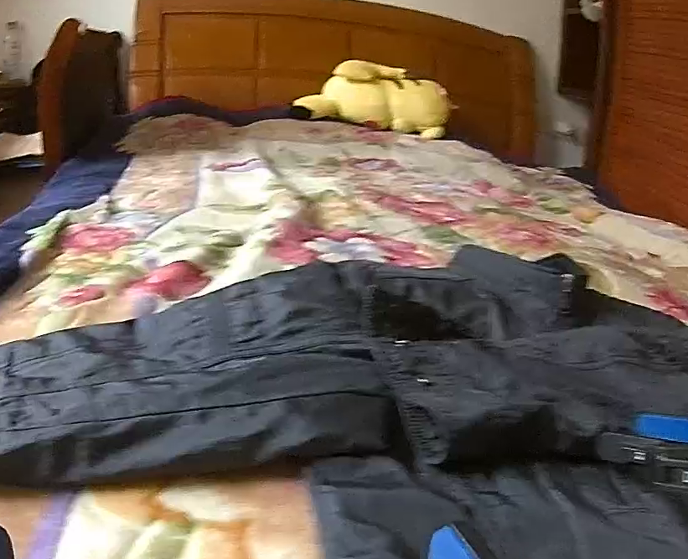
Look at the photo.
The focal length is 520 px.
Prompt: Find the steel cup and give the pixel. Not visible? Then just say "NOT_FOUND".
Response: NOT_FOUND

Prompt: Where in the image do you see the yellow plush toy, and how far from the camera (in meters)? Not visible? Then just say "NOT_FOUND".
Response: column 380, row 98, 1.471 m

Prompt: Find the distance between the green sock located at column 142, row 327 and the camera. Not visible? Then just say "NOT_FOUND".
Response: NOT_FOUND

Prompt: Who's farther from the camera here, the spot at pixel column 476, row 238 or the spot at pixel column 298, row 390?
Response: The spot at pixel column 476, row 238

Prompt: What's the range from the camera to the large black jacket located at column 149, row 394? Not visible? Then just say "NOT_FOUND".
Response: 0.270 m

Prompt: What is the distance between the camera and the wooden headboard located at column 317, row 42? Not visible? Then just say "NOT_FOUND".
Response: 1.608 m

